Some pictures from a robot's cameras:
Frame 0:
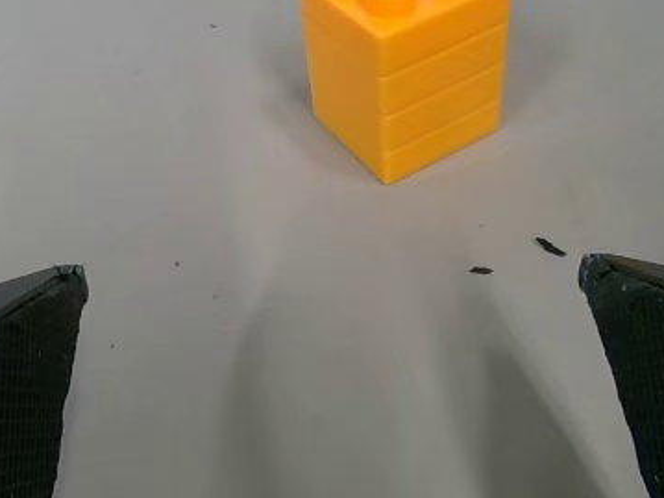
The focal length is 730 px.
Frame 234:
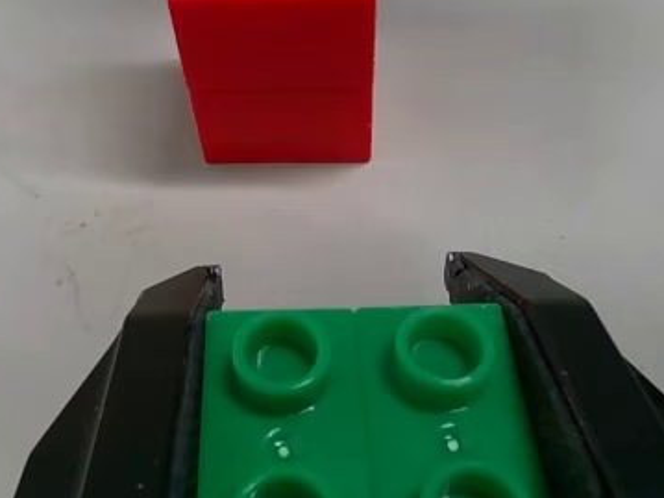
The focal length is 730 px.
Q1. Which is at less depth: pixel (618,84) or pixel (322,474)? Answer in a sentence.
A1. That would be pixel (322,474).

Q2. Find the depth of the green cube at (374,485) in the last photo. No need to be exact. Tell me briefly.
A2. Approximately 3 inches.

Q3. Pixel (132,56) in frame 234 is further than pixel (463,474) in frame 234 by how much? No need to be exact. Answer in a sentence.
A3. My estimate is 3 inches.

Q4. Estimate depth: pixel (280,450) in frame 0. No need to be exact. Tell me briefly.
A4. 5 inches, roughly.

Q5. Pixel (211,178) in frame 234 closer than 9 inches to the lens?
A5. yep

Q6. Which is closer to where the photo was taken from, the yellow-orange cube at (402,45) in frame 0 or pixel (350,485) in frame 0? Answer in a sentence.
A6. The closer one is pixel (350,485) in frame 0.

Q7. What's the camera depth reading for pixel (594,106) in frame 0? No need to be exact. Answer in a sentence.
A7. Its depth is about 7 inches.

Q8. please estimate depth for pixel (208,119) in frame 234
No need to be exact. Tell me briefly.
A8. 5 inches or so.

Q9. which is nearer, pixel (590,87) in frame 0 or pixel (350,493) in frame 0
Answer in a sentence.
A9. Pixel (350,493) in frame 0 is closest.

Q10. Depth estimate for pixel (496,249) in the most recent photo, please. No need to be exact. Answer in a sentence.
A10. Pixel (496,249) in the most recent photo sits about 5 inches away.

